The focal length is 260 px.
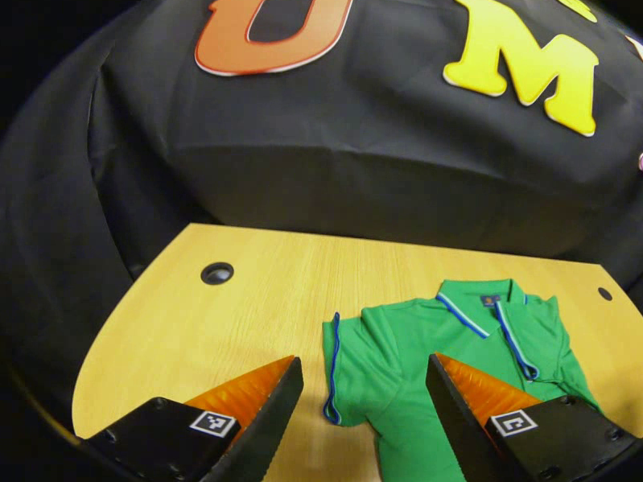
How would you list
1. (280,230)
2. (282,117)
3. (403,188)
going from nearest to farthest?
(282,117), (403,188), (280,230)

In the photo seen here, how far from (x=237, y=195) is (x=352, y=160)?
0.212 meters

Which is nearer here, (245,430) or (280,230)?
(245,430)

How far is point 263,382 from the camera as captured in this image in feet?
0.364

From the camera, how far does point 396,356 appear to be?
0.823 feet

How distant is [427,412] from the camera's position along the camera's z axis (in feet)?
0.580

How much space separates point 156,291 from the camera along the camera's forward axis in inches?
12.40

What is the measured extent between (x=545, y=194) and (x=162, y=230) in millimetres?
808

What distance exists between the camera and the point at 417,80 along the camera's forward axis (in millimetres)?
300

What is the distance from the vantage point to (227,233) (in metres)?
0.464

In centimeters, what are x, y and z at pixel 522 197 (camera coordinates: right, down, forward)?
(36.9, -10.2, 36.8)

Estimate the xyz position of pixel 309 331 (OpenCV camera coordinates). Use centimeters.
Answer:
(-1.7, 11.7, 27.9)

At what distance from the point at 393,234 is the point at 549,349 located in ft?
1.144

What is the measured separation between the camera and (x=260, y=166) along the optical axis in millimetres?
406

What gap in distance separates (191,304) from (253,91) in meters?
0.367

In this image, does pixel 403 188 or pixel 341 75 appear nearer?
pixel 341 75

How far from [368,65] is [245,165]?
26.7 centimetres

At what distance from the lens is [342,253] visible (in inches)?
16.96

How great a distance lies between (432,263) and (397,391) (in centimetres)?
27.3

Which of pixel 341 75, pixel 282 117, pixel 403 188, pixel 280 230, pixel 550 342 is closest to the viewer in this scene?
pixel 550 342

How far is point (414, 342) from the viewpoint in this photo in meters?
0.268

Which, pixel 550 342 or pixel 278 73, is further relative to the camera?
pixel 278 73

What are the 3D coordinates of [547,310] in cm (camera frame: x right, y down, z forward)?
(36.0, 12.4, 28.2)
